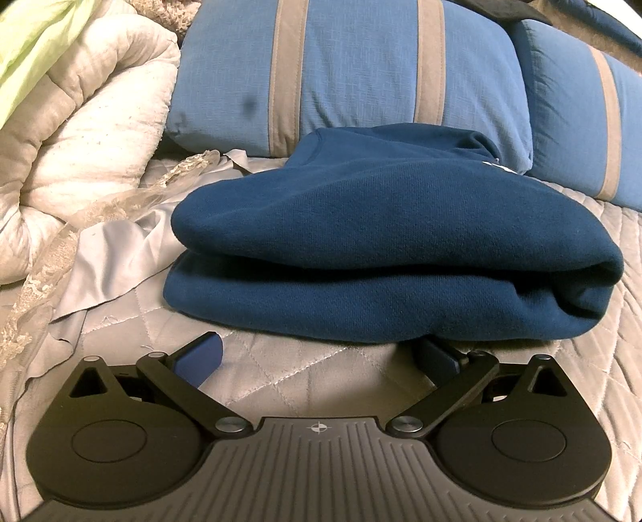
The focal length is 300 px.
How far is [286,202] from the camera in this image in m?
0.122

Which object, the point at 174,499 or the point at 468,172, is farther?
the point at 468,172

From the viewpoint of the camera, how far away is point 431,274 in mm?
121

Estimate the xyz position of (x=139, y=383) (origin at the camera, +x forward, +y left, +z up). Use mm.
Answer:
(81, 59, -38)

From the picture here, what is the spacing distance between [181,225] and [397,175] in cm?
9.9

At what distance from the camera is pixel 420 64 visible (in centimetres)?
33.6

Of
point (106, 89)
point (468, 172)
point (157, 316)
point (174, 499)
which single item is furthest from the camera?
point (106, 89)

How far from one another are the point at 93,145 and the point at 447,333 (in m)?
0.369

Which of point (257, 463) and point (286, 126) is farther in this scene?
point (286, 126)

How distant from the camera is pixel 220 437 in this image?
56 mm

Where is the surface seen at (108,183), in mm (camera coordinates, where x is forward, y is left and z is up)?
(267, 236, 96)

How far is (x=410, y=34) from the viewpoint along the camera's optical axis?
32.4 centimetres

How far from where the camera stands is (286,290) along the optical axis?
5.48 inches

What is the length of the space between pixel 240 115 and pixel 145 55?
0.178 metres

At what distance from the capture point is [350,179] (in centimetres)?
11.9

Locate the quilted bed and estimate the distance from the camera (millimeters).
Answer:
(305, 361), 139 millimeters

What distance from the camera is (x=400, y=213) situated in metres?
0.111

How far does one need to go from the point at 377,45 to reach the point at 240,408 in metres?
0.451
